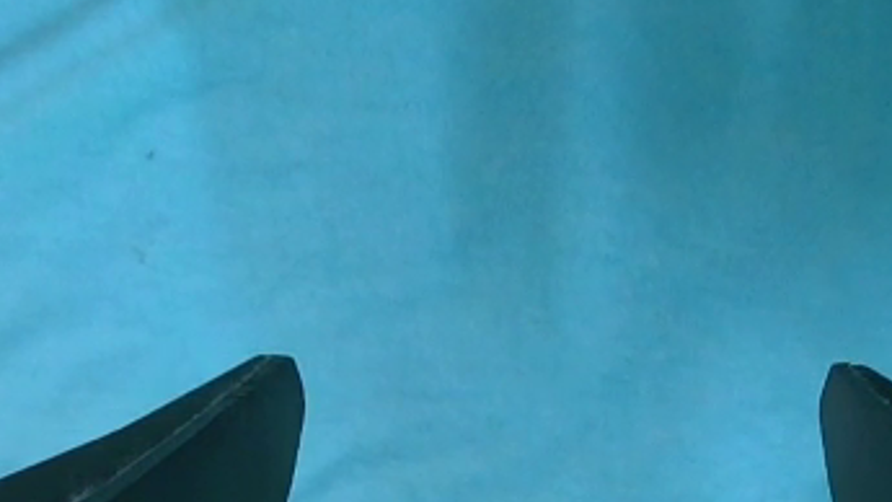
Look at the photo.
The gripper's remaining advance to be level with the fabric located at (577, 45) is 7.0 cm.
